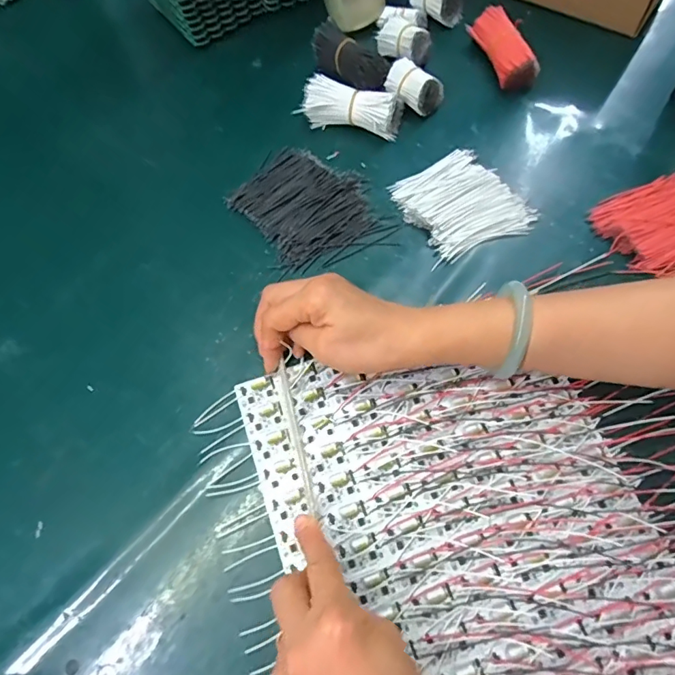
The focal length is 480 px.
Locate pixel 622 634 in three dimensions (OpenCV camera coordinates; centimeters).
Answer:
(17.8, 18.6, 30.1)

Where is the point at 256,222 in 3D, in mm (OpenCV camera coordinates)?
(-73, -103, 434)

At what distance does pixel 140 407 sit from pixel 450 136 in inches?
14.89

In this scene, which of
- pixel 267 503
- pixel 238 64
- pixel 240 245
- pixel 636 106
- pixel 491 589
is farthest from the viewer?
pixel 238 64

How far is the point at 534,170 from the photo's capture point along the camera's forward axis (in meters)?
0.441

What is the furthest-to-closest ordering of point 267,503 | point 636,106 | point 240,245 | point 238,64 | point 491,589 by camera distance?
point 238,64
point 636,106
point 240,245
point 267,503
point 491,589

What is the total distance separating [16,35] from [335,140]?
0.422 m

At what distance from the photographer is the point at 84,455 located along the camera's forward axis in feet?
1.185

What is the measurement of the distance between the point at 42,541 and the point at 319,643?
0.226m

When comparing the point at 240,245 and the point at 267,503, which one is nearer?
the point at 267,503

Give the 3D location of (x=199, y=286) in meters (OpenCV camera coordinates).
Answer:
(-0.120, -0.044, 0.418)

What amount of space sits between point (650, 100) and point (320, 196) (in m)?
0.345

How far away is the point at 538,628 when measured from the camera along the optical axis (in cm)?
30.2

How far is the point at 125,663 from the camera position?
31.2 cm

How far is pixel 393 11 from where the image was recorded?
50.3 cm

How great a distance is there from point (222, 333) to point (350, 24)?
369mm

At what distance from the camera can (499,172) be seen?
44.1cm

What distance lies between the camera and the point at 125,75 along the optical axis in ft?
1.755

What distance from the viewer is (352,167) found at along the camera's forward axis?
18.01 inches

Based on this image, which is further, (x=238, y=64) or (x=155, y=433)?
(x=238, y=64)

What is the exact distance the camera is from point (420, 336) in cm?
32.5

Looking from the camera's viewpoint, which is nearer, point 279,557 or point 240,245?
point 279,557

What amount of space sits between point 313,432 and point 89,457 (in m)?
0.168
